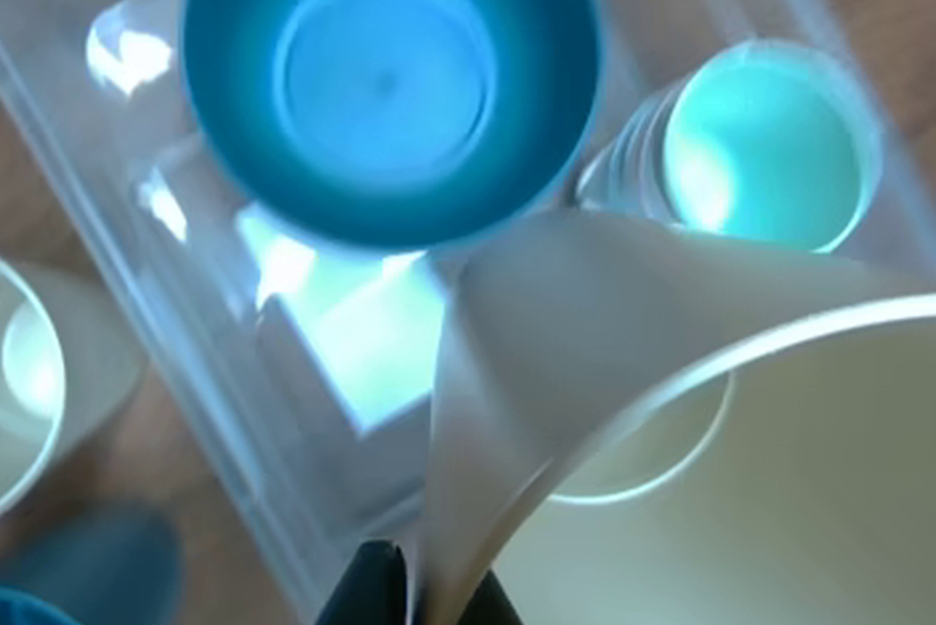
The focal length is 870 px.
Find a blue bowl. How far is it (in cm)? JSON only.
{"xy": [392, 41], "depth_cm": 40.5}
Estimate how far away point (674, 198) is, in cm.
30.7
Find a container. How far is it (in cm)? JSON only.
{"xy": [285, 323], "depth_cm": 42.6}
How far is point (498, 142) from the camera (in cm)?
39.9
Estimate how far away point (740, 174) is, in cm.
37.5
